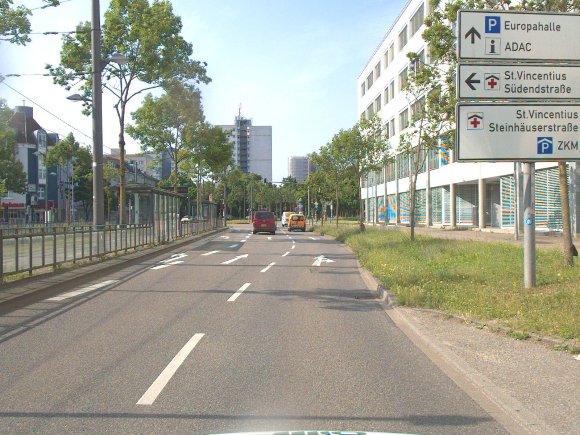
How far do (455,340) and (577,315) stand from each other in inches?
73.6

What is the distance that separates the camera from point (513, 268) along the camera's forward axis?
40.5ft

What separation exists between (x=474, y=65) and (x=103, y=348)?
754 cm

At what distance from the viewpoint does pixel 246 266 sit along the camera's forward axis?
58.1ft

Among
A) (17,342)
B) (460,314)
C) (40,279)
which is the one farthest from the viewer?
(40,279)

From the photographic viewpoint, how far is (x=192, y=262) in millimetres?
18933

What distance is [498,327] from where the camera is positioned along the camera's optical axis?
790 cm

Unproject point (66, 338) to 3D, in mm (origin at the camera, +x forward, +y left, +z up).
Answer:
(7462, 2845, -1465)

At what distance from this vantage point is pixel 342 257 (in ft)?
70.4

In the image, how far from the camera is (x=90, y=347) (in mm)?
6802

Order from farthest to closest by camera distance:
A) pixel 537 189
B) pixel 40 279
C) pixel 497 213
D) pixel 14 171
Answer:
pixel 14 171 → pixel 497 213 → pixel 537 189 → pixel 40 279

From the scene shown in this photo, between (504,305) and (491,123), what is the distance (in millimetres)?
3040

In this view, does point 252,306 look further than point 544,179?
No

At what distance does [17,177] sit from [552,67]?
63712 mm

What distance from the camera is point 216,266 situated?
58.3 ft

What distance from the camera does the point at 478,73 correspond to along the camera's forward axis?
33.6 ft

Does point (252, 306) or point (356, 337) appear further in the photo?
point (252, 306)

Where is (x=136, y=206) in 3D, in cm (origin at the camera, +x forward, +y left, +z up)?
(2616, 689, 49)

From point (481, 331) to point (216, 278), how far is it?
793cm

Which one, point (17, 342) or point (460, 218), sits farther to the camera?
point (460, 218)

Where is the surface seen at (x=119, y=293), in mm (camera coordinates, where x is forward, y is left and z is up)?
(11494, 3356, -1412)

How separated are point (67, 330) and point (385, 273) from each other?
724 cm

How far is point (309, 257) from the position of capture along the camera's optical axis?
21.6m
